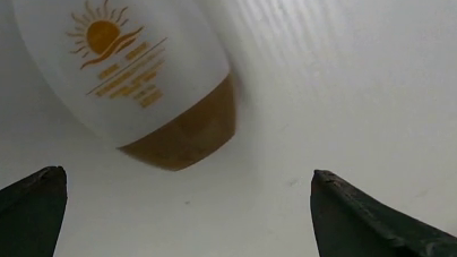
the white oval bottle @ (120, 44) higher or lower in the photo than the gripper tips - Higher.
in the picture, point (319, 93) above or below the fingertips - Above.
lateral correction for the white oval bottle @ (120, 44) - Left.
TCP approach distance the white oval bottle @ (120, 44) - 37 millimetres.
